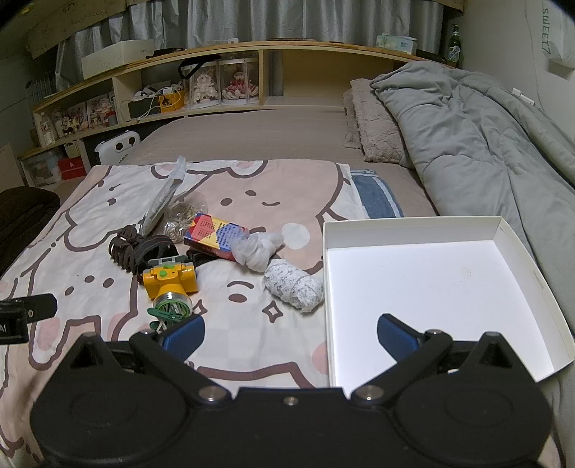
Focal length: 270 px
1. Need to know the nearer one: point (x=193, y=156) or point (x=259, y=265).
Measured from the camera, the closer of point (x=193, y=156) and point (x=259, y=265) is point (x=259, y=265).
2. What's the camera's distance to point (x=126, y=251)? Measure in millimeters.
Point (x=126, y=251) is at a depth of 346 mm.
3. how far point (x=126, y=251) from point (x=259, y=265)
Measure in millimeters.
The actual distance between point (x=126, y=251) and point (x=259, y=265) is close to 206 mm.
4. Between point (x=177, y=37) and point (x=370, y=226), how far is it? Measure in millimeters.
Measured in 3D, the distance from point (x=370, y=226) to point (x=177, y=37) is 1437 mm.
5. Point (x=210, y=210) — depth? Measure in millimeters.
The z-distance from the camera to point (x=210, y=210) is 476 mm.
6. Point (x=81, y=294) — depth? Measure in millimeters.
Looking through the camera, point (x=81, y=294) is about 311 mm away.
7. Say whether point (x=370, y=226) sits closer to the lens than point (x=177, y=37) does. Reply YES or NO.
YES
